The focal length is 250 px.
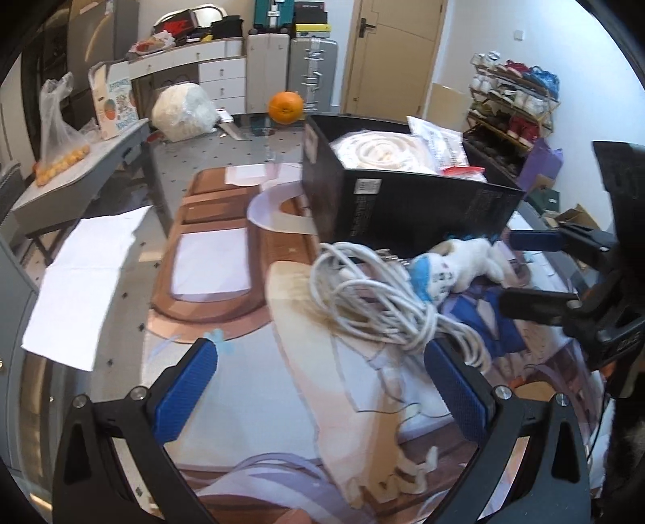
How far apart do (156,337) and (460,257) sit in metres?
0.205

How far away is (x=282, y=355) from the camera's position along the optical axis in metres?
0.125

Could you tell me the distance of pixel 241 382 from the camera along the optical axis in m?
0.111

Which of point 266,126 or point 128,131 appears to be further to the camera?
point 128,131

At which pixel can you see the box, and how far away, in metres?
(403, 209), 0.146 metres

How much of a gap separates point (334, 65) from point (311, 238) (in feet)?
5.969

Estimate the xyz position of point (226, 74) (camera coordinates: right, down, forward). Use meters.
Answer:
(-0.675, -1.331, 1.277)

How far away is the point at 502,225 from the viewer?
18.5 centimetres

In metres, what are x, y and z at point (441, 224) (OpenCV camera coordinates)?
(0.086, -0.027, 0.165)

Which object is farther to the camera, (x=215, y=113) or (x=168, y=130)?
(x=215, y=113)

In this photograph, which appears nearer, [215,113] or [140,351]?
[140,351]

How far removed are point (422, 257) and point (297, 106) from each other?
357 millimetres

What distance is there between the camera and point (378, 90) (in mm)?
1965

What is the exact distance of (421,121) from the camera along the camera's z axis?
21.6cm

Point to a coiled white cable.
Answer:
[375,298]

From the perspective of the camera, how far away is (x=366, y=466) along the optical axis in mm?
87

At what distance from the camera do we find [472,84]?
1.171 metres

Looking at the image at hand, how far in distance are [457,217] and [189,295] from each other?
0.194 metres

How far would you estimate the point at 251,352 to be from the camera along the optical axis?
0.124 metres
